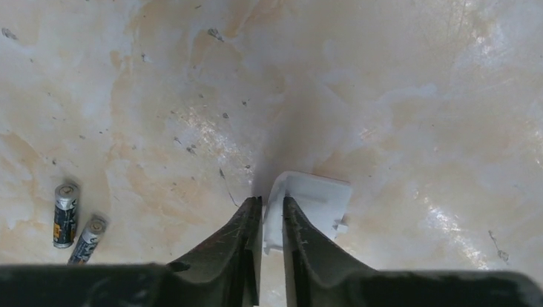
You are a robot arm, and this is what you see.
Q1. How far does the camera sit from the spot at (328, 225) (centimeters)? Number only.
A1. 15.3

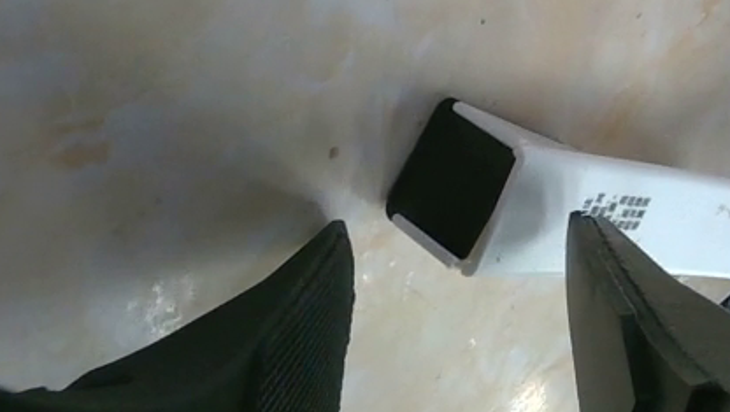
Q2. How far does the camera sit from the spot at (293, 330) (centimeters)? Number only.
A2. 10.0

